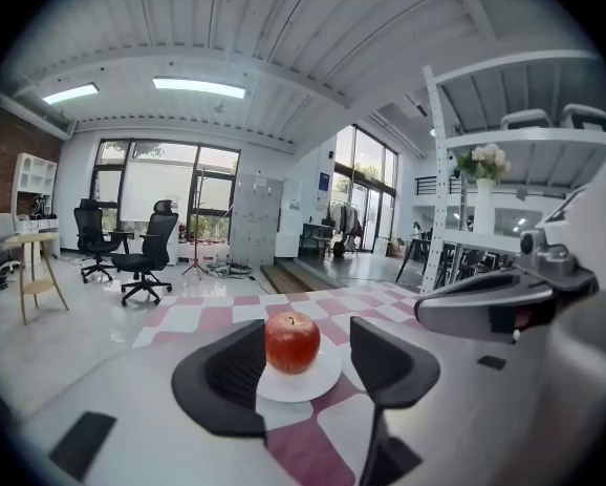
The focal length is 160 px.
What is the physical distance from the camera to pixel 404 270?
347.7cm

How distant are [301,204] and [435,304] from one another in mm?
4135

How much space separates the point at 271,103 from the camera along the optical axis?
2.219 meters

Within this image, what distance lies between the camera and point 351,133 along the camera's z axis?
4.855 m

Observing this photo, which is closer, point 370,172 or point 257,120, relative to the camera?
point 257,120

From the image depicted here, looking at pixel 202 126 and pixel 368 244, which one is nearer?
pixel 202 126

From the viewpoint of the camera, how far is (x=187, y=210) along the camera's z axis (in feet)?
9.922

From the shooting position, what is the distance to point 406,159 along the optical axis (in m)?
6.240

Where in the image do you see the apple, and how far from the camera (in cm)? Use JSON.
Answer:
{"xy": [290, 341], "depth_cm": 16.7}

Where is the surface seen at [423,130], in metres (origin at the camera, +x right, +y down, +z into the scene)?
(4.973, -4.769, 4.810)

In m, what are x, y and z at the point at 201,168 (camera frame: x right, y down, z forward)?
(-2.281, -1.680, 3.054)

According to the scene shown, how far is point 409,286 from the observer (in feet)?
7.409

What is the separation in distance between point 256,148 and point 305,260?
288.2cm

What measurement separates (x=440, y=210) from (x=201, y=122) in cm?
422.9

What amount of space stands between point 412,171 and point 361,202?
13.353 ft

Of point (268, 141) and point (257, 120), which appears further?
point (268, 141)

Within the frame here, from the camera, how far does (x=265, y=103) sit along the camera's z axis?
2213 millimetres

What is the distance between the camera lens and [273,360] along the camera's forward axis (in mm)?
164
